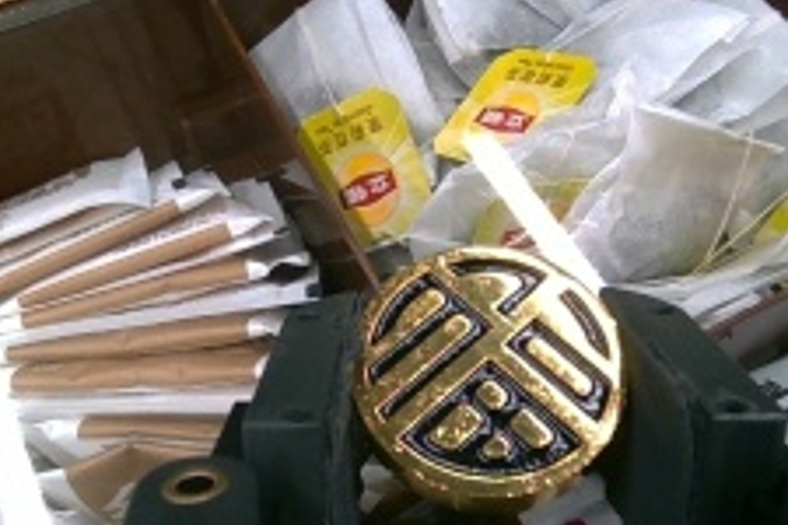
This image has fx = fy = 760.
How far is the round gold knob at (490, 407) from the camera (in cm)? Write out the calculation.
Real size ≈ 3.1 cm
Edges: (490, 246), (490, 502)
Size in the image = 502 - 246 = 256 px
Depth = focal length × real size / size in the image = 760 × 3.1 / 256 = 9.2 cm
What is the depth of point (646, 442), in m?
0.08
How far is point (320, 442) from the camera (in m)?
0.07
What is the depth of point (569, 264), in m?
0.14
